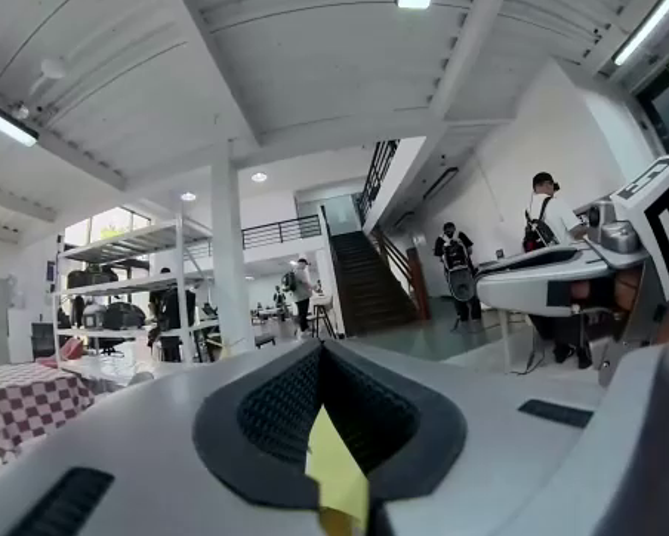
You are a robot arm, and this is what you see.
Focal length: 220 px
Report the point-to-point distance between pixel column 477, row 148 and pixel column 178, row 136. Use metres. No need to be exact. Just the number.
4.2
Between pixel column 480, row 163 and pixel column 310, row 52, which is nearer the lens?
pixel column 310, row 52
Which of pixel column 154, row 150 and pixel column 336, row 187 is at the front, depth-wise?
pixel column 154, row 150
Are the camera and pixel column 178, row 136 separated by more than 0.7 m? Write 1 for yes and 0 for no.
1
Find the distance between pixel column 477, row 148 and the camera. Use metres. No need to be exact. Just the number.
2.9
